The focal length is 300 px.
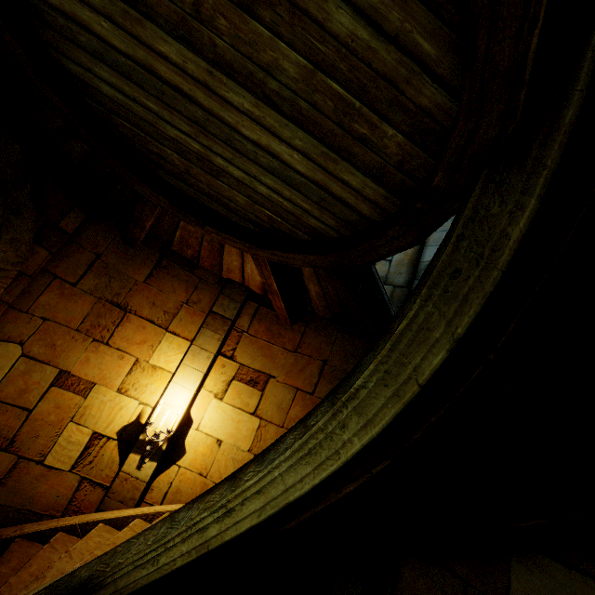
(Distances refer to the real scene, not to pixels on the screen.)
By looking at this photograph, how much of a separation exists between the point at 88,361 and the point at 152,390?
1152mm

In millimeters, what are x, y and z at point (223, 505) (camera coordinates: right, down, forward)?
(-581, 1634, 2340)

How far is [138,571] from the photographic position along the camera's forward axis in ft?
8.04

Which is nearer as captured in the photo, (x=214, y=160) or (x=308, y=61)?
(x=308, y=61)

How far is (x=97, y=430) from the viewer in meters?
4.90

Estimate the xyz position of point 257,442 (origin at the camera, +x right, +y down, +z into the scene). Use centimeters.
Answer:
(-69, 249, 510)

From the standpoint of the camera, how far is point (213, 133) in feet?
8.13

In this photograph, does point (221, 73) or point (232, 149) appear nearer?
point (221, 73)

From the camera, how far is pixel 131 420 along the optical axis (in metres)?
5.09

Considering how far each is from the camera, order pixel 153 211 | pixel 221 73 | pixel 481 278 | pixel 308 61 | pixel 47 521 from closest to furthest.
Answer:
pixel 481 278 < pixel 308 61 < pixel 221 73 < pixel 153 211 < pixel 47 521

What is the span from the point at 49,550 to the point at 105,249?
14.3ft

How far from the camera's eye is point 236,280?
6.08 m

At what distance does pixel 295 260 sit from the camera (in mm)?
3404

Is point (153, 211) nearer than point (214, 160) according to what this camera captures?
No

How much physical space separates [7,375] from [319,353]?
16.0 feet

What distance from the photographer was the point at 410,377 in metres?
1.84

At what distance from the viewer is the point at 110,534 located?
413 centimetres

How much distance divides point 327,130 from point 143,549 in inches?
137

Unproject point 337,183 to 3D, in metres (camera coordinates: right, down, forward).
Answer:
(0.33, -0.93, 2.42)

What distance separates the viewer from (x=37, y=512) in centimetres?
442

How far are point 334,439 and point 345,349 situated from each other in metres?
3.44

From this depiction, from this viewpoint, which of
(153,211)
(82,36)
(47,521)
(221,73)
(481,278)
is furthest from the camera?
(47,521)

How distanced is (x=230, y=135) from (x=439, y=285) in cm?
198
